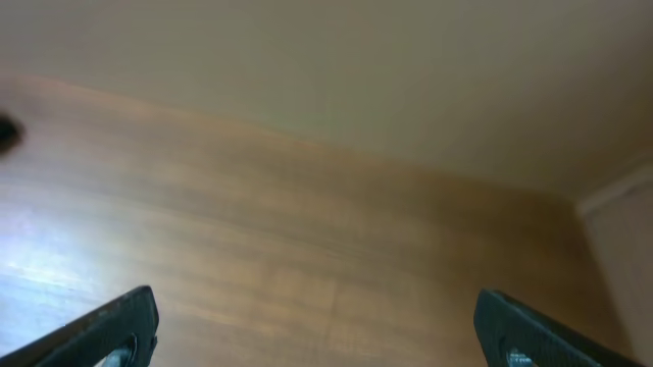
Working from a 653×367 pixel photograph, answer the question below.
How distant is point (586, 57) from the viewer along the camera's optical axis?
0.46 metres

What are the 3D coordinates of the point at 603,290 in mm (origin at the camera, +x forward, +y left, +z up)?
(582, -498, -191)

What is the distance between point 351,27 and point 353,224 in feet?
1.04

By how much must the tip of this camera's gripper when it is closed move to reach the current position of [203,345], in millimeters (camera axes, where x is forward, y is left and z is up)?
(331, 155, -176)

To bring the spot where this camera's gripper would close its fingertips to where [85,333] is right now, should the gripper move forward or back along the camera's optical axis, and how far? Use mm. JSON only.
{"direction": "back", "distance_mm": 29}

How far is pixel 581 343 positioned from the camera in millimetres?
63

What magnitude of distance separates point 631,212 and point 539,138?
0.21 meters

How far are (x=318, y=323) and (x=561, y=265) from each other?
0.46 metres

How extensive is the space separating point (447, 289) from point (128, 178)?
56.3 cm

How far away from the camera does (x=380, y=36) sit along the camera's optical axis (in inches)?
19.21

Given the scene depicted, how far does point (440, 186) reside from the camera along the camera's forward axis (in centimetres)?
67.2

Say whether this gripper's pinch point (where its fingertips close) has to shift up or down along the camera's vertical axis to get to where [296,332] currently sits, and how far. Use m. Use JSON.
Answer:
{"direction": "down", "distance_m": 0.172}

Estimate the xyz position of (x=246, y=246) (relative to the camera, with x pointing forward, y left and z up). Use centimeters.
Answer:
(52.2, 12.1, -10.0)

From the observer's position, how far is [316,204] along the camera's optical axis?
1.945 feet

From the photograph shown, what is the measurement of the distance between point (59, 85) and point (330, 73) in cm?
56.4

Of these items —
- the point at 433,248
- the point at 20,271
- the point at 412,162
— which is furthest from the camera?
the point at 412,162

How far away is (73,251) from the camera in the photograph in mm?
472

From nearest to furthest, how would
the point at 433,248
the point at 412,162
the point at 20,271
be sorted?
the point at 20,271, the point at 433,248, the point at 412,162

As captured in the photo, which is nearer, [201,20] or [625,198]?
[201,20]

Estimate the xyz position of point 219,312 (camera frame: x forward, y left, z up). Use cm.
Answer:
(45.4, 14.2, -17.9)

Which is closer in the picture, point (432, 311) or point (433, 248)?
point (432, 311)

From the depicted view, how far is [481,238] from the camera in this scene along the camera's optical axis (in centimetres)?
60.6

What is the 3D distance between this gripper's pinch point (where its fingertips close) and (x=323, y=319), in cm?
40.9

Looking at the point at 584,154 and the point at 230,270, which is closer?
the point at 230,270

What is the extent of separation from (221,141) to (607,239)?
75.9 centimetres

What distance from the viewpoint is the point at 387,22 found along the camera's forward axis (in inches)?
18.56

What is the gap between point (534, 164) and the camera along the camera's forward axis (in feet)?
2.08
